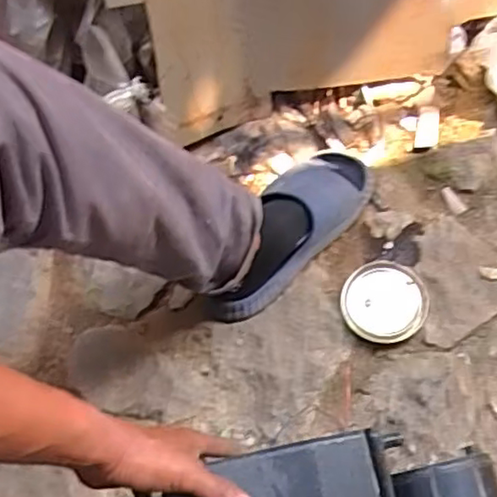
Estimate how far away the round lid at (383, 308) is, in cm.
79.1
